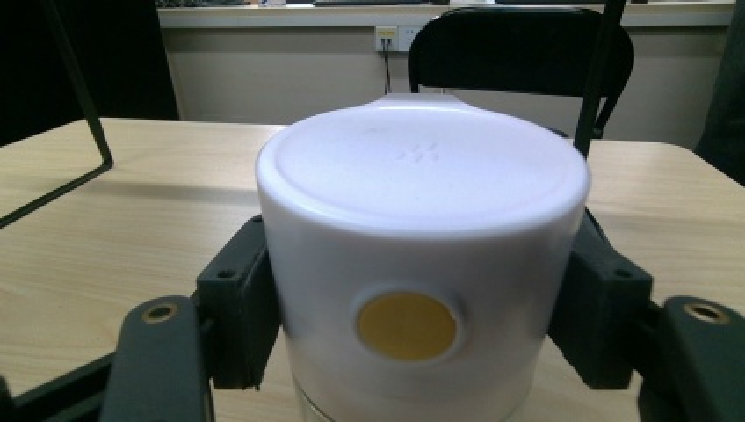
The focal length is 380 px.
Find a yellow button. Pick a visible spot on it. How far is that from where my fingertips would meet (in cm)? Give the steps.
Where the fingertips would meet: at (401, 231), depth ≈ 11.2 cm
Yellow button: at (406, 327), depth ≈ 6.1 cm
Ahead = object depth - fingertip depth = 6.1 - 11.2 = -5.1 cm
Right of the fingertips ≈ -0.3 cm
Down from the fingertips ≈ 1.2 cm
Total distance = sqrt(ahead^2 + right^2 + down^2) = sqrt((-5.1)^2 + (-0.3)^2 + 1.2^2) = 5.2 cm
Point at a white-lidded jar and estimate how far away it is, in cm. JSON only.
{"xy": [422, 190], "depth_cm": 6.1}
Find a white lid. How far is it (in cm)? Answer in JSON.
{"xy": [415, 164], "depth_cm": 6.8}
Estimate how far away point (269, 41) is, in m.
1.47
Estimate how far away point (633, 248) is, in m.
0.27
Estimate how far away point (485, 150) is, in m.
0.07
